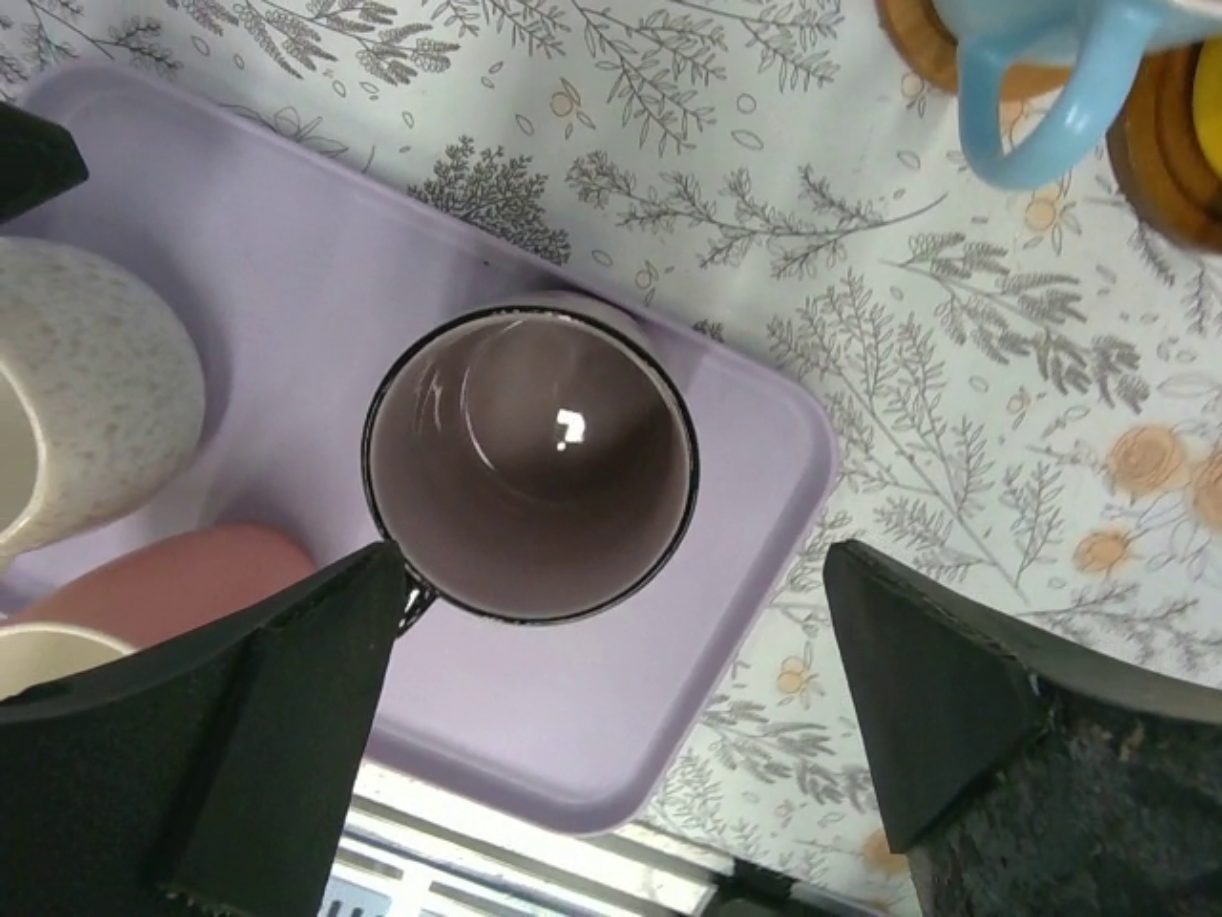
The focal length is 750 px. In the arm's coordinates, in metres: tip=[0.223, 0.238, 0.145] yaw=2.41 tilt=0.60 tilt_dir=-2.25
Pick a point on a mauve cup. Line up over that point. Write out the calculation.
Mauve cup: pixel (527, 449)
Where the gripper would land: (631, 423)
Offset right in the picture ~ -0.037 m
Offset up in the picture ~ -0.009 m
Picture right, in the arm's axes = (cos(yaw), sin(yaw)) = (cos(2.41), sin(2.41)) = (-0.744, 0.668)
Picture up, in the arm's axes = (-sin(yaw), cos(yaw)) = (-0.668, -0.744)
Move = offset right * picture right + offset up * picture up = -0.037 * (-0.744, 0.668) + (-0.009) * (-0.668, -0.744) = (0.034, -0.018) m
Goal = tip + move = (0.223, 0.238) + (0.034, -0.018) = (0.257, 0.220) m
Distance to move = sqrt(0.034**2 + (-0.018)**2) = 0.038 m
Already lined up (within 0.02 m)? 0.038 >= 0.02, so no
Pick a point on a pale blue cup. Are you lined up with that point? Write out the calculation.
Pale blue cup: pixel (1100, 39)
Where the gripper would land: (631, 423)
Offset right in the picture ~ 0.099 m
Offset up in the picture ~ 0.101 m
Picture right, in the arm's axes = (cos(yaw), sin(yaw)) = (cos(2.41), sin(2.41)) = (-0.744, 0.668)
Picture up, in the arm's axes = (-sin(yaw), cos(yaw)) = (-0.668, -0.744)
Move = offset right * picture right + offset up * picture up = 0.099 * (-0.744, 0.668) + 0.101 * (-0.668, -0.744) = (-0.141, -0.009) m
Goal = tip + move = (0.223, 0.238) + (-0.141, -0.009) = (0.082, 0.229) m
Distance to move = sqrt((-0.141)**2 + (-0.009)**2) = 0.141 m
Lined up (within 0.02 m)? 0.141 >= 0.02, so no
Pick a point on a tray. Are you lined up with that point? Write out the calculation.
Tray: pixel (302, 272)
Where the gripper would land: (631, 423)
Offset right in the picture ~ -0.119 m
Offset up in the picture ~ 0.053 m
Picture right, in the arm's axes = (cos(yaw), sin(yaw)) = (cos(2.41), sin(2.41)) = (-0.744, 0.668)
Picture up, in the arm's axes = (-sin(yaw), cos(yaw)) = (-0.668, -0.744)
Move = offset right * picture right + offset up * picture up = -0.119 * (-0.744, 0.668) + 0.053 * (-0.668, -0.744) = (0.053, -0.119) m
Goal = tip + move = (0.223, 0.238) + (0.053, -0.119) = (0.276, 0.119) m
Distance to move = sqrt(0.053**2 + (-0.119)**2) = 0.130 m
Lined up (within 0.02 m)? 0.130 >= 0.02, so no
